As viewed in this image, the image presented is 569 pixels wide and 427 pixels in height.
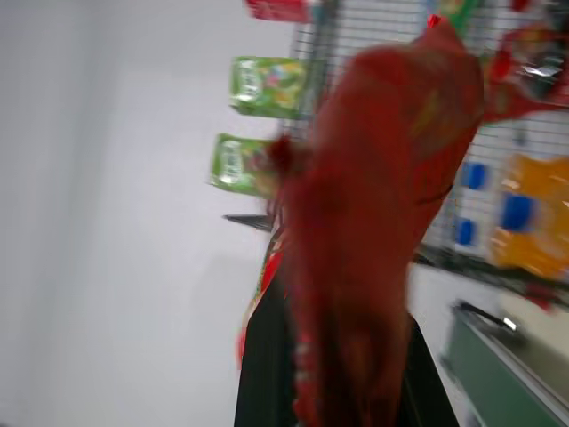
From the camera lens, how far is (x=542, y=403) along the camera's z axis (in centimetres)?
34.2

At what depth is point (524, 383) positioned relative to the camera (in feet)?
1.230

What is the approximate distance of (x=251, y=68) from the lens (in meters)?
0.530

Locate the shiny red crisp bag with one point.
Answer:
(373, 223)

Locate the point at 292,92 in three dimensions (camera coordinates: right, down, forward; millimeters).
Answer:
(13, -179, 508)

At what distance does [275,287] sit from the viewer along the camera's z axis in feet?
0.248

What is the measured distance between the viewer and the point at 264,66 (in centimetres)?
52.1

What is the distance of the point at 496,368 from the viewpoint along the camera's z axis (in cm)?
44.7

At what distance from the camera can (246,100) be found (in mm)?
542

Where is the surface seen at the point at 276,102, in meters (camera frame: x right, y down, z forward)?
(-0.010, -0.167, 0.520)

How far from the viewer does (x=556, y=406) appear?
13.02 inches
